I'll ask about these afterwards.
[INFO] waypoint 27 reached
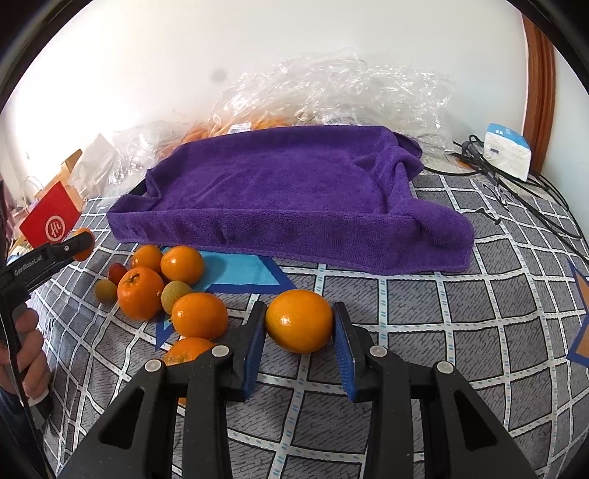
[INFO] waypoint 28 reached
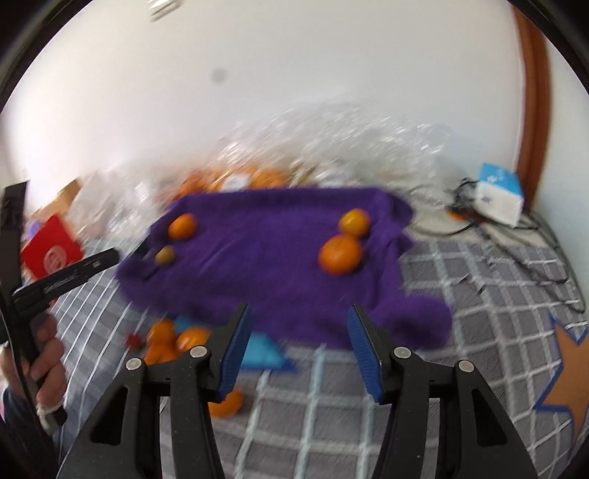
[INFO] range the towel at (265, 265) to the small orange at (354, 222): 11.4 cm
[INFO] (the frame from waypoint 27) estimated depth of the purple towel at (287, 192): 22.6 cm
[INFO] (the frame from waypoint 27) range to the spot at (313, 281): 15.4 cm
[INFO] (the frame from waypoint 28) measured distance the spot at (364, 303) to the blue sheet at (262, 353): 10.1 cm
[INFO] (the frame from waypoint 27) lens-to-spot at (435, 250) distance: 13.7 cm
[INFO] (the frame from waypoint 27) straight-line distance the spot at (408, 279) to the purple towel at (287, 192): 14.4 cm
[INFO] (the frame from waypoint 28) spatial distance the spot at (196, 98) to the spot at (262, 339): 50.8 cm
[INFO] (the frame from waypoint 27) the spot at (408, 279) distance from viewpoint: 14.2 cm
